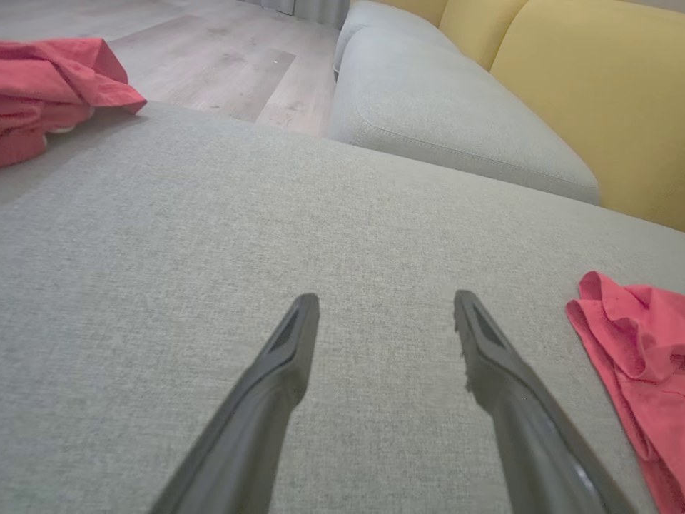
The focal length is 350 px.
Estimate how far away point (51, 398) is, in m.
0.140
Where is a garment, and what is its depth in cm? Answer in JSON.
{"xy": [15, 91], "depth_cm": 20.5}
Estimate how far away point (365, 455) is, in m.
0.161
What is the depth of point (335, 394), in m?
0.175
